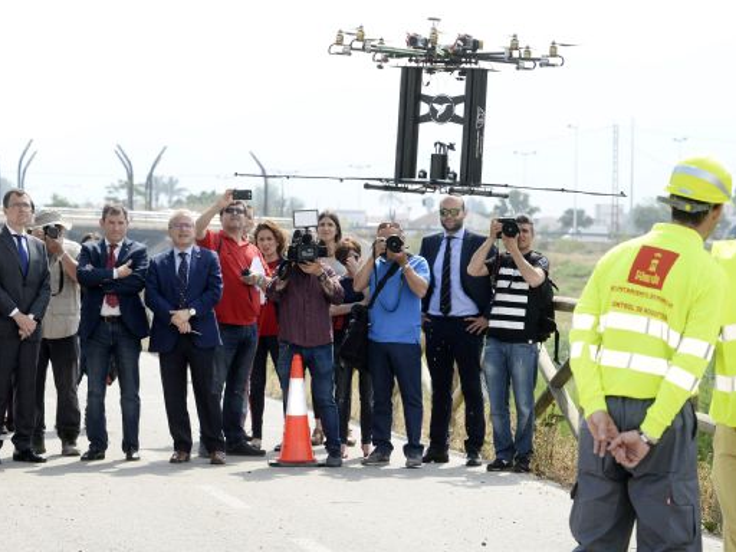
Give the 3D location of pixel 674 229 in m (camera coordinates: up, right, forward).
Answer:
(0.17, 1.13, 6.38)

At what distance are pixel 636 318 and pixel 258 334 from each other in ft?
25.9

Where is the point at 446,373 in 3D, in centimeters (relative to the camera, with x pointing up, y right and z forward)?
(-75, 60, 1331)

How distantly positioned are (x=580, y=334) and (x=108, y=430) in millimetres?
9143

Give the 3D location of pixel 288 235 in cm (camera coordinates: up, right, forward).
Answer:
(34, -67, 1447)

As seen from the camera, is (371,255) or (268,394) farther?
(268,394)

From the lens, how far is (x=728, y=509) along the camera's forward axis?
673 centimetres

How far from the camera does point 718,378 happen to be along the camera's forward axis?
686 cm

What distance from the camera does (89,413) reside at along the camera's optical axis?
12976 millimetres

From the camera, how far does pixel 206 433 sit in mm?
12889

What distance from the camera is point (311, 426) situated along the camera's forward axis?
15.2m

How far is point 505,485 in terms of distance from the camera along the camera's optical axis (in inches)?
467

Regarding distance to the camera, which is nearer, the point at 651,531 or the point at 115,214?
the point at 651,531

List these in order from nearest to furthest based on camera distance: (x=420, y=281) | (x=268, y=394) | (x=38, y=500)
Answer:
(x=38, y=500) → (x=420, y=281) → (x=268, y=394)

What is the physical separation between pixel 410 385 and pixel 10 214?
3246 mm

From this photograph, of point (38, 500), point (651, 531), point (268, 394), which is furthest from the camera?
point (268, 394)

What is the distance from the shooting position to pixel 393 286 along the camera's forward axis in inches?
517

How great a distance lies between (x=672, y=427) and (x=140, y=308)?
7.52 metres

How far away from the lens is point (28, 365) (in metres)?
12.8

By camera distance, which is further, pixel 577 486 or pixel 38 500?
pixel 38 500

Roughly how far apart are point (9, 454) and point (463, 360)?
11.6ft

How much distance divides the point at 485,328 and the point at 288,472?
1.90 m

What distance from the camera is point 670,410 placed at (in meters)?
6.17
